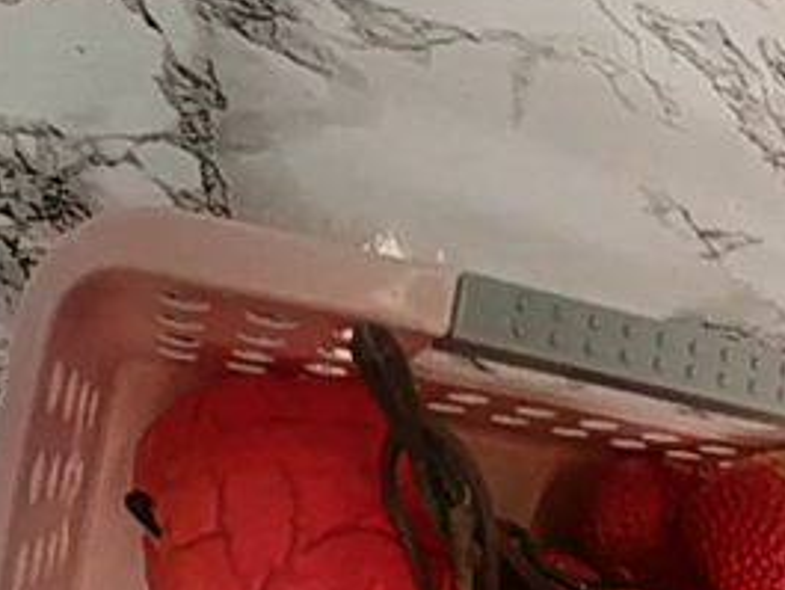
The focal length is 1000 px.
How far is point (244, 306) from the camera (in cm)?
15.9
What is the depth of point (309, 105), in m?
0.24
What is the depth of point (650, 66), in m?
0.27
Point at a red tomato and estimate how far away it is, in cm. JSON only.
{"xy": [271, 532], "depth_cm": 16.4}
